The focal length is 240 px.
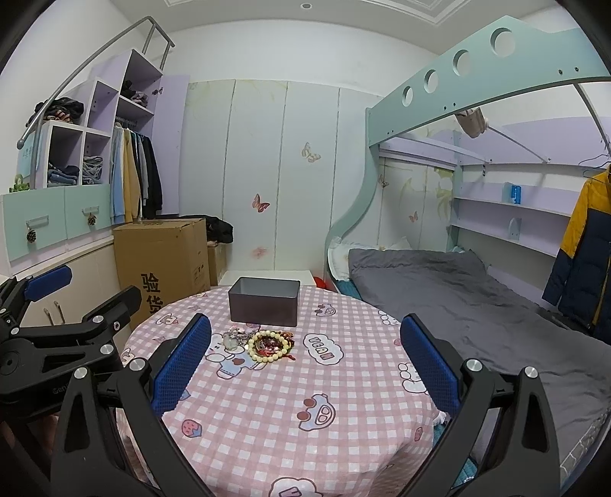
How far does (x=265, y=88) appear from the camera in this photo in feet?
4.700

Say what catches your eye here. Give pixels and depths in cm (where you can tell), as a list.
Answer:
- cream bead bracelet (269, 345)
- open grey metal box (262, 301): 45.3 cm
- jacket (583, 248)

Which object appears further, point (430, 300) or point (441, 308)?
point (430, 300)

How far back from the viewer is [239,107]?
144.4 centimetres

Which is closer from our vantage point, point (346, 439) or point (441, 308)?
point (346, 439)

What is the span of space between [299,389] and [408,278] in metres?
1.155

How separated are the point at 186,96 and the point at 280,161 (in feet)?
3.035

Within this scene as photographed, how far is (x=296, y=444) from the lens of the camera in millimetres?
201

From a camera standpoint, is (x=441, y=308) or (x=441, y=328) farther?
(x=441, y=308)

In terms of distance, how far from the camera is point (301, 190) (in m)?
1.646

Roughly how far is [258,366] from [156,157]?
5.390 feet

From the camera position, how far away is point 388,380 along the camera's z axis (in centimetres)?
30.7

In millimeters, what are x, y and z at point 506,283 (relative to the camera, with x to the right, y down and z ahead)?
(1428, 242, 1207)

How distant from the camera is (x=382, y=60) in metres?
1.465

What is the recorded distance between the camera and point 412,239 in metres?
1.820

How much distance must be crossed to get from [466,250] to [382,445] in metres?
2.017

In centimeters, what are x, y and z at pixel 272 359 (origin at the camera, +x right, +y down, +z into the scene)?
(-5.2, 17.8, 35.2)

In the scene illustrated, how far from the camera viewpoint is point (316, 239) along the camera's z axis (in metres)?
1.744
